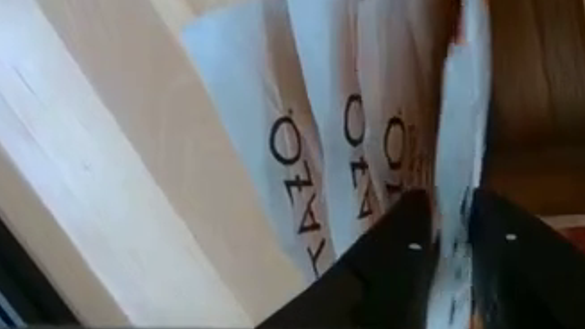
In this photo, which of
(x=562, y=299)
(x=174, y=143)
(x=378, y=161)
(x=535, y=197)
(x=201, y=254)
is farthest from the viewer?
(x=201, y=254)

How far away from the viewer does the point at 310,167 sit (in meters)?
0.11

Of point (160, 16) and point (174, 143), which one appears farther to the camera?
point (174, 143)

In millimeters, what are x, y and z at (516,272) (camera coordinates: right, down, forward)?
(29, 14, 74)

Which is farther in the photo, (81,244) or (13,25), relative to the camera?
(81,244)

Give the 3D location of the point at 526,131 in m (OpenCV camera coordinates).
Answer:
(0.072, -0.010, 0.170)

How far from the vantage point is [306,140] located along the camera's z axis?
10.4 cm

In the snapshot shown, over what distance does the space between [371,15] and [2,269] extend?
0.26 meters

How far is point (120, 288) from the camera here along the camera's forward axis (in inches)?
11.50

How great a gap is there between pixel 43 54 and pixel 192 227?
3.57 inches

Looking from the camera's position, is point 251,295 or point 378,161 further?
point 251,295

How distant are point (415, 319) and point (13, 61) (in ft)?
0.78

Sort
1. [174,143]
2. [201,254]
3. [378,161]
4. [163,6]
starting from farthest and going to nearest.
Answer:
[201,254] > [174,143] > [163,6] > [378,161]

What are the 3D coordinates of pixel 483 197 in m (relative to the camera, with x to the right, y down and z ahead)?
(0.032, 0.006, 0.095)

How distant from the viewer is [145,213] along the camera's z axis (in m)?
0.26

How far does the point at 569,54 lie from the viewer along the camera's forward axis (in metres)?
0.15

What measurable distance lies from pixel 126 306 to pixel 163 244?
4.9 cm

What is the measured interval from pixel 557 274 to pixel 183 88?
179 millimetres

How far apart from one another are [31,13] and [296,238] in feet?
0.59

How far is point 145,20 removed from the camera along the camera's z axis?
0.22 m

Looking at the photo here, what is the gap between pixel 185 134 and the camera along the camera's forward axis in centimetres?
23.5

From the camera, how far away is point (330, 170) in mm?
103

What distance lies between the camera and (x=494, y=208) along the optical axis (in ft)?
0.29
